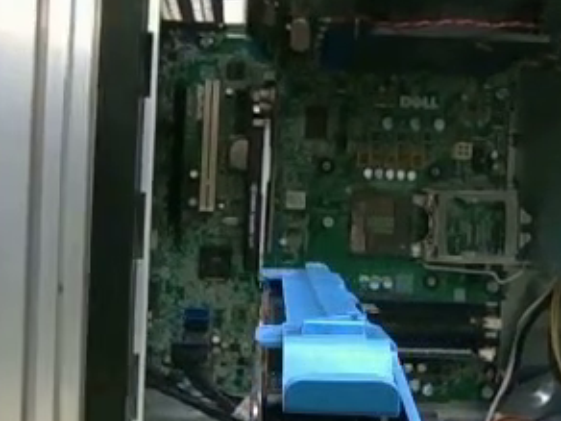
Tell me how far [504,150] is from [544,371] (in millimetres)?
157

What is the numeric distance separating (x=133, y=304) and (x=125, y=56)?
0.379 feet

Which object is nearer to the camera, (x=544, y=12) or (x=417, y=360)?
(x=544, y=12)

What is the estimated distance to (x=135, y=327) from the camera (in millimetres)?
358

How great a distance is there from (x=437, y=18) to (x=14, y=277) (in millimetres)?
330

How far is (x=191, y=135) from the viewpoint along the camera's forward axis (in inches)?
19.92

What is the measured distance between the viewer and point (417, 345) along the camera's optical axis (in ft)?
1.657

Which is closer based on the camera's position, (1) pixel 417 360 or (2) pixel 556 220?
(2) pixel 556 220

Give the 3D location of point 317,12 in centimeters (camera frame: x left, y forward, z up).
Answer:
(-2.2, 44.3, 11.4)

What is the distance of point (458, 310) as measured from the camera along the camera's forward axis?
0.513 meters

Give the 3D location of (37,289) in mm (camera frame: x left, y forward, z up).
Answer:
(168, 524, -55)

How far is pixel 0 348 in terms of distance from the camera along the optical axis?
522mm

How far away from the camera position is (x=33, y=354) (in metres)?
0.524

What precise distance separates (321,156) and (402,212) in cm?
6.6

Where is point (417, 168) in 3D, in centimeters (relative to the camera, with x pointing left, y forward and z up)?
(-9.2, 51.2, 2.8)

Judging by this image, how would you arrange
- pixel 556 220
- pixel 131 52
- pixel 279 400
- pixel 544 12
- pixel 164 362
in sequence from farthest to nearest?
pixel 164 362, pixel 556 220, pixel 544 12, pixel 131 52, pixel 279 400

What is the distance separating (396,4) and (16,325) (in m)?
0.333

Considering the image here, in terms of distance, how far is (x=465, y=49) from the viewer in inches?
15.86

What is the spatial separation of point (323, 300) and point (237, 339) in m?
0.363

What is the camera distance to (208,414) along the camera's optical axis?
1.492 ft

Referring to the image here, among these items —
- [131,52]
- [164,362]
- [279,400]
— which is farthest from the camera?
[164,362]

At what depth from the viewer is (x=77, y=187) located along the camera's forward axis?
20.67 inches
